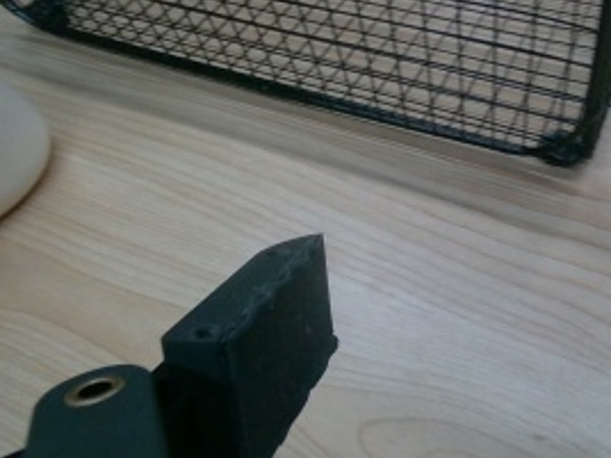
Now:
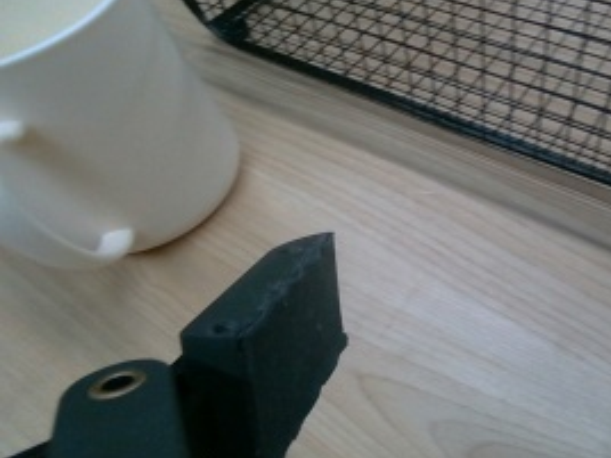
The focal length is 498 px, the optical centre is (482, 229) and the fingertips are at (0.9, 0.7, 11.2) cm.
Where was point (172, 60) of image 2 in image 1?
out of view
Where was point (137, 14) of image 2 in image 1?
out of view
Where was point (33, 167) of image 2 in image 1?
out of view
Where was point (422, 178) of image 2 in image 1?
[246, 146]
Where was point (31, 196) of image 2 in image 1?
out of view
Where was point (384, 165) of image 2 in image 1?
[207, 137]
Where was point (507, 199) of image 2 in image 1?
[329, 157]
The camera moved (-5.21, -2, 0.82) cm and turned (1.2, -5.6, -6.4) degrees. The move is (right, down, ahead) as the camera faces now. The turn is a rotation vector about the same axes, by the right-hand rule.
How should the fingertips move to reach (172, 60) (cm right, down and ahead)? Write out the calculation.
Same point in image 1: out of view, so can't triangulate
Estimated depth ≈ 17.8 cm
Right of the camera = (x − centre x) × depth / focal length = (172 − 482) × 17.8 / 498 = -11.1 cm
Down from the camera = (y − centre y) × depth / focal length = (60 − 229) × 17.8 / 498 = -6.0 cm
From the fingertips = (right, down, depth) − fingertips = (-11.1, -6.0, 17.8) − (0.9, 0.7, 11.2) = (-12.0, -6.7, 6.6) cm
Would the fingertips close on that exact spot? no
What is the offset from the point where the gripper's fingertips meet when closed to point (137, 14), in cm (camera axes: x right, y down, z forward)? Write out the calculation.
Same point in image 1: out of view, so can't triangulate
Estimated depth ≈ 16.1 cm
Right of the camera ≈ -11.3 cm
Down from the camera ≈ -7.0 cm
From the fingertips = (right, down, depth) − fingertips = (-11.3, -7.0, 16.1) − (0.9, 0.7, 11.2) = (-12.2, -7.7, 4.9) cm
Would the fingertips close on that exact spot? no
